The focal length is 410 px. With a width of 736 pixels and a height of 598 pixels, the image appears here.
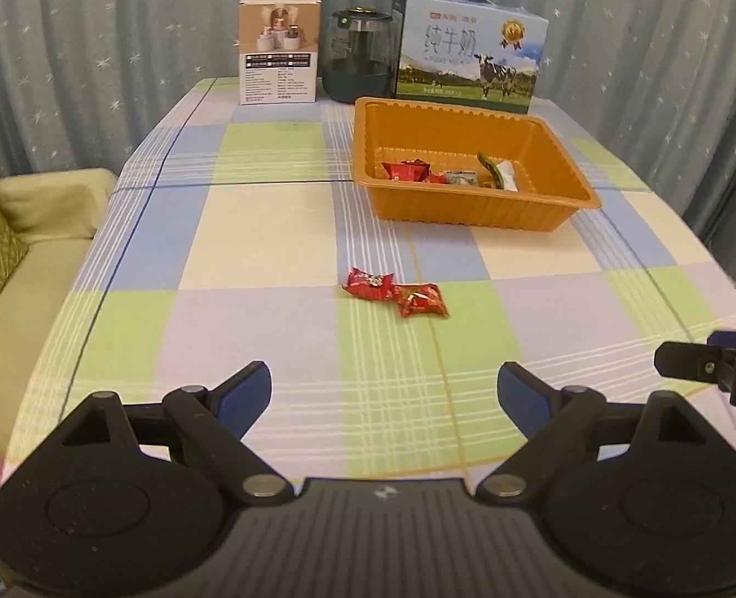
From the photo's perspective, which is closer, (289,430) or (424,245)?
(289,430)

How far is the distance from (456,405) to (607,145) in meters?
1.17

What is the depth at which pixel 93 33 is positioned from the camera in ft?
2.05

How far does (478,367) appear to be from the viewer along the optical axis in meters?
0.32

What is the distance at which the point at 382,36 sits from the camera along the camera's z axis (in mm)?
593

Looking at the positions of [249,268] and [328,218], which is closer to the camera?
[249,268]

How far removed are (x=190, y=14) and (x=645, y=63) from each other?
3.999 ft

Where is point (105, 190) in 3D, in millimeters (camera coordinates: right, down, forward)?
(-622, -241, 802)

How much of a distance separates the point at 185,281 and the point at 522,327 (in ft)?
1.02

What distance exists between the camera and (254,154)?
1.684 feet

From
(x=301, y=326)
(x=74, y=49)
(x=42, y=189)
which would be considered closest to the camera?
(x=301, y=326)

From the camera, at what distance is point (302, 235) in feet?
1.35

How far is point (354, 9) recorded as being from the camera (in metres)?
0.57

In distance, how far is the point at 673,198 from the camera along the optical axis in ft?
3.56

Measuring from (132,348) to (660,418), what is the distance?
34.5 centimetres

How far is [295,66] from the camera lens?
1.980 feet

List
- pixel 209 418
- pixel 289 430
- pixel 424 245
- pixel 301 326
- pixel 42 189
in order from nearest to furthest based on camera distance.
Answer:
pixel 209 418
pixel 289 430
pixel 301 326
pixel 424 245
pixel 42 189

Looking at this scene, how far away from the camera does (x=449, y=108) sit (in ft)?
1.68

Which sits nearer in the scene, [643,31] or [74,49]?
[74,49]

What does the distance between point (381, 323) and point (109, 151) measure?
0.95m

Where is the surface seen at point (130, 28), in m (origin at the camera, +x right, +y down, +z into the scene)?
(-0.545, -0.589, 0.658)

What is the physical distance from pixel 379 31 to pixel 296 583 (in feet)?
2.37

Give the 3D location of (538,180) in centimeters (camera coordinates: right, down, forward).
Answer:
(23.0, -15.8, 50.5)
